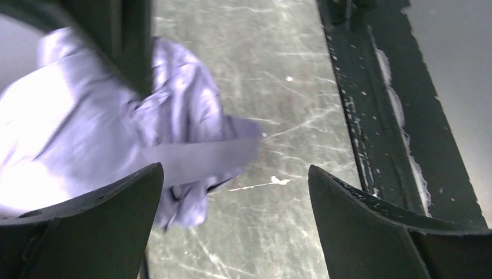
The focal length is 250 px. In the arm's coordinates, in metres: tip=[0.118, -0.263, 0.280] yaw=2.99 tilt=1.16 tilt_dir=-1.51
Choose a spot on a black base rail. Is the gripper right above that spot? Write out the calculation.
Black base rail: at (371, 116)
Where the gripper would land: (317, 188)
Gap right in the picture ~ 0.086 m
Gap up in the picture ~ 0.104 m
Picture right, in the arm's axes = (cos(yaw), sin(yaw)) = (cos(2.99), sin(2.99)) = (-0.989, 0.151)
Picture up, in the arm's axes = (-sin(yaw), cos(yaw)) = (-0.151, -0.989)
Move = gap right * picture right + gap up * picture up = 0.086 * (-0.989, 0.151) + 0.104 * (-0.151, -0.989) = (-0.101, -0.090) m
Goal = tip + move = (0.118, -0.263) + (-0.101, -0.090) = (0.017, -0.353) m
Distance to move = sqrt((-0.101)**2 + (-0.090)**2) = 0.135 m
Lined up (within 0.02 m)? 0.135 >= 0.02, so no
